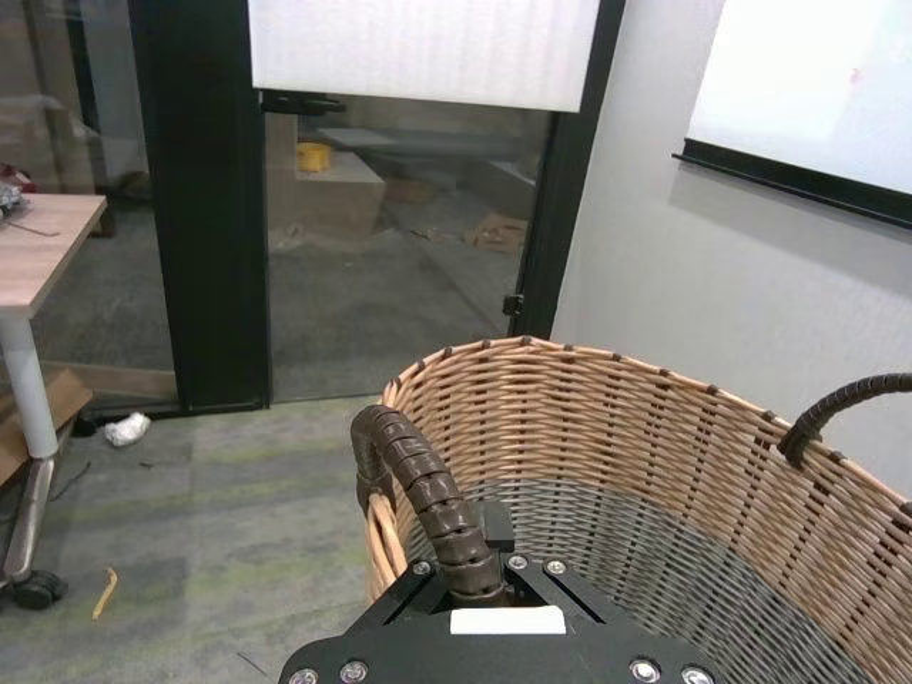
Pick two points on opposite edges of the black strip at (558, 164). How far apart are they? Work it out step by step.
True span ~ 15.4 cm
Edge pixels: (543, 161), (586, 171)
Apparent span = sqrt((586 - 543)**2 + (171 - 161)**2) = 44 px
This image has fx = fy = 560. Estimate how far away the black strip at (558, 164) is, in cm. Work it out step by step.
Depth = focal length * true span / apparent span = 560 * 15.4 / 44 = 196.0 cm
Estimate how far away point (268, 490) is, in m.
1.589
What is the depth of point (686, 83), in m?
1.459
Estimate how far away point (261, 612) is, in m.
1.259
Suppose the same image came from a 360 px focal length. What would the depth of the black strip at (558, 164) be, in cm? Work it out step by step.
Depth = focal length * true span / apparent span = 360 * 15.4 / 44 = 126.0 cm
